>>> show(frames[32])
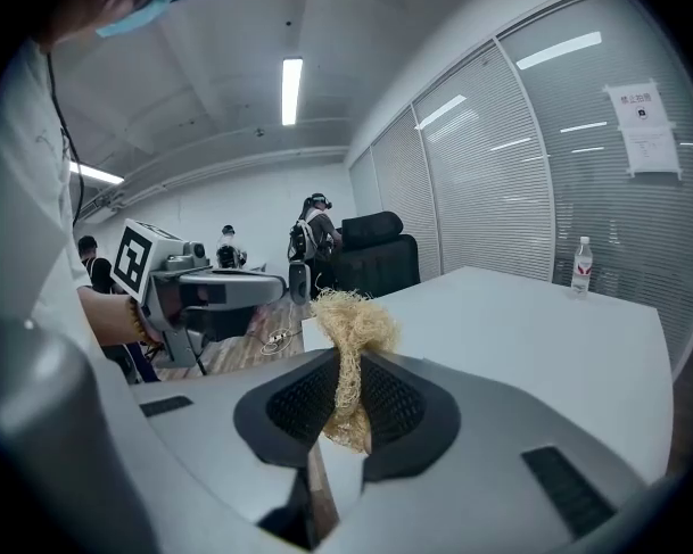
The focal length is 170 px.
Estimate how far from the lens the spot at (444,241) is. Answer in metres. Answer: About 1.49 metres.
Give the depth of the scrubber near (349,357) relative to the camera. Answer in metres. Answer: About 0.11 metres.
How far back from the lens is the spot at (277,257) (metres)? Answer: About 3.17 metres.
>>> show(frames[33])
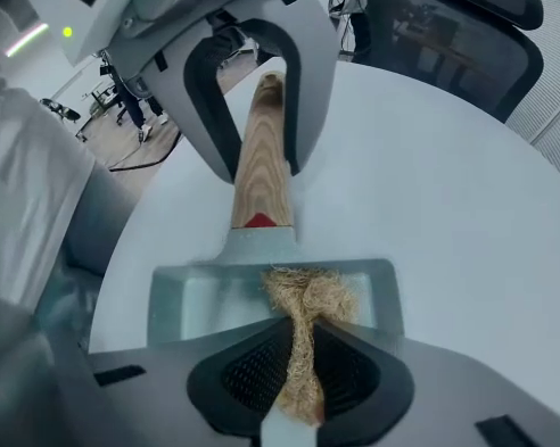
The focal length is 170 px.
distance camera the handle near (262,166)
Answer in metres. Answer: About 0.11 metres.
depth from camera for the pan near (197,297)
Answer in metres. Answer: About 0.13 metres.
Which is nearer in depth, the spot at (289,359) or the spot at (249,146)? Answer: The spot at (289,359).
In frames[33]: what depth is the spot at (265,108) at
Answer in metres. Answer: About 0.13 metres.
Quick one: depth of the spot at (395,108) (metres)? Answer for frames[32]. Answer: About 1.40 metres.
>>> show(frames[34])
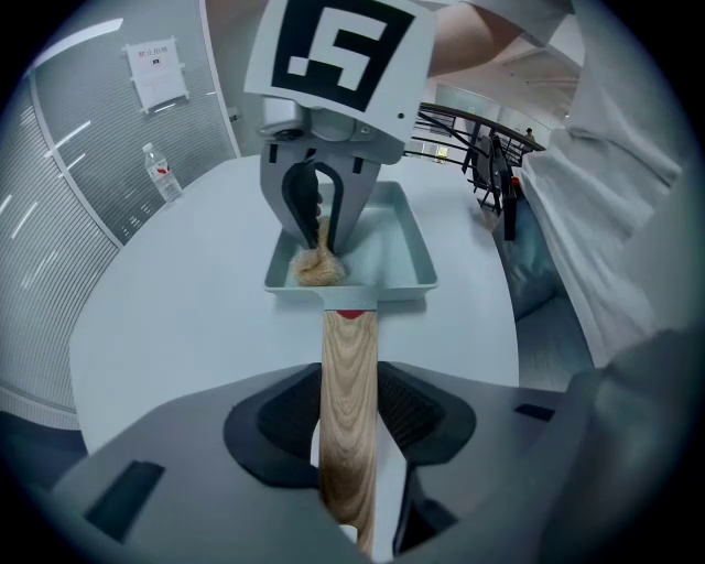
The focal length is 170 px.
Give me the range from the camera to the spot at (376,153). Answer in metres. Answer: About 0.10 metres.
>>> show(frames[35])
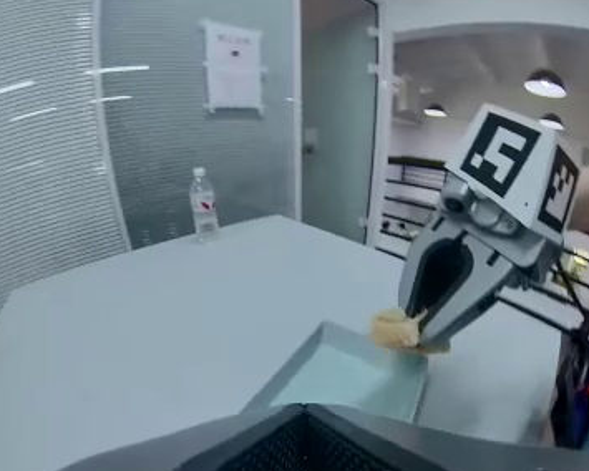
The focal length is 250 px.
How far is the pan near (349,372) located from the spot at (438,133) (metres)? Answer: About 3.31 metres.
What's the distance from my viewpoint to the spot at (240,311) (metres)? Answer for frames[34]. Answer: About 0.17 metres.
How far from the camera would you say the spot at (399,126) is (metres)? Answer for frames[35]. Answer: About 2.90 metres.
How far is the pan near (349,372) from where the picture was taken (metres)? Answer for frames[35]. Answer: About 0.29 metres.
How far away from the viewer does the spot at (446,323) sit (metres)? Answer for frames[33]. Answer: About 0.08 metres.
